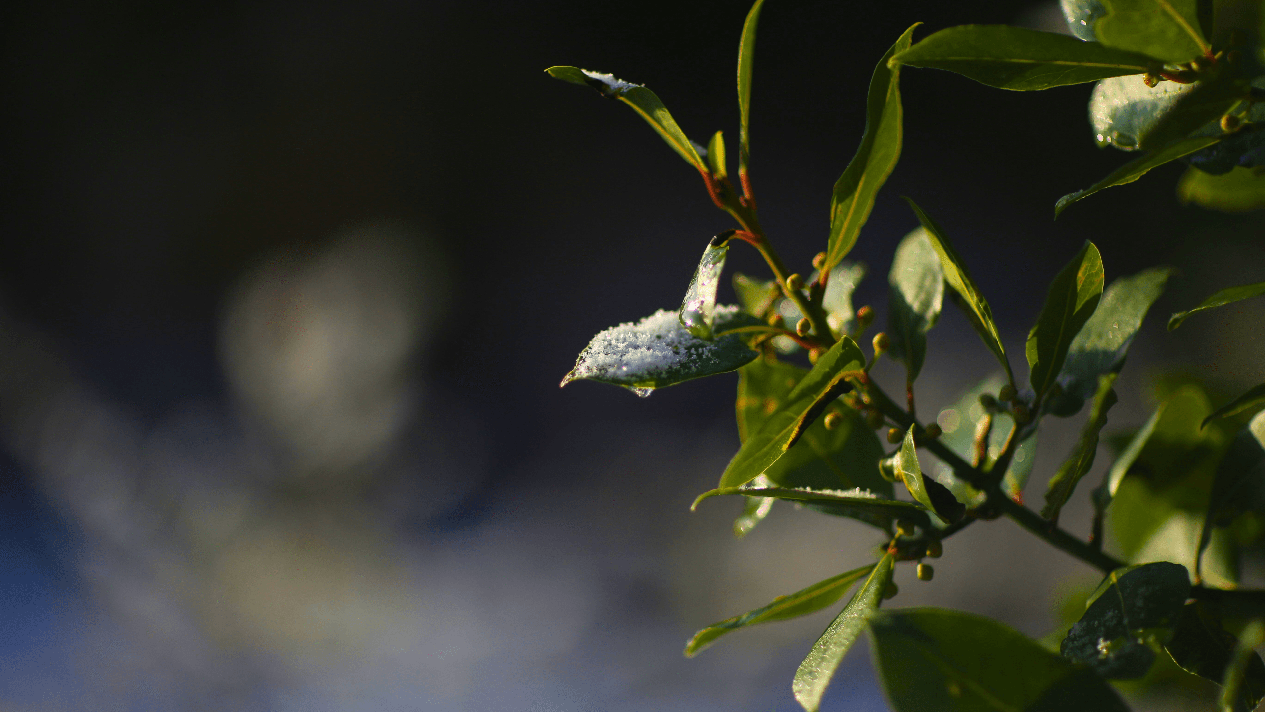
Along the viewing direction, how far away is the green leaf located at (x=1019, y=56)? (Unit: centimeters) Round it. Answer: 23 cm
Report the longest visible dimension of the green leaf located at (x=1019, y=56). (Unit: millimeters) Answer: 70 mm
